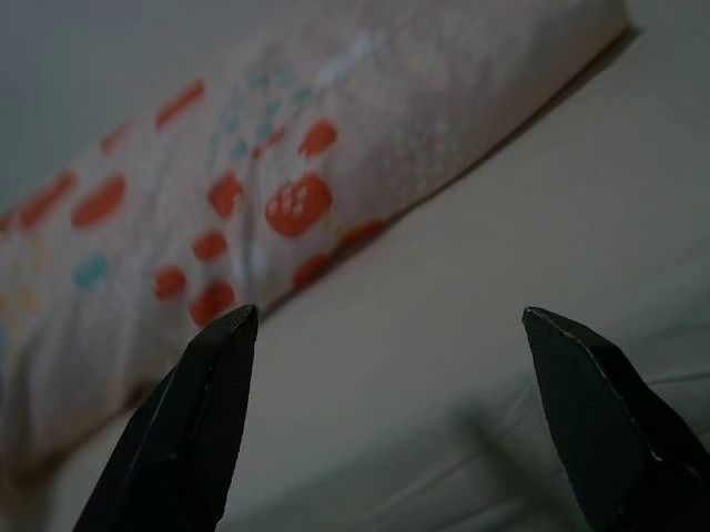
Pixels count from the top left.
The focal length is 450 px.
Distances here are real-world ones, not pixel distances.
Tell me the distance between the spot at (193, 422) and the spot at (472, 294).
The distance is about 19.4 cm.
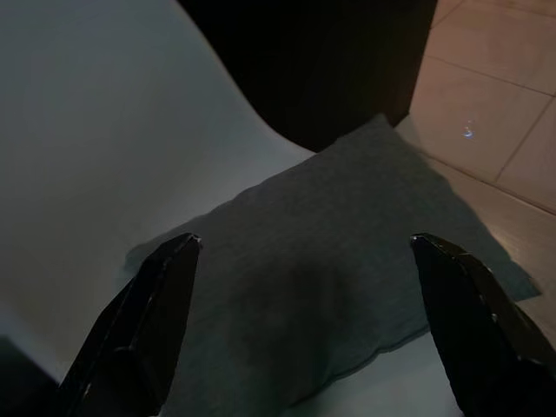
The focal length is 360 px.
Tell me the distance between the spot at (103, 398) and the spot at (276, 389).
The distance is about 30.5 cm.
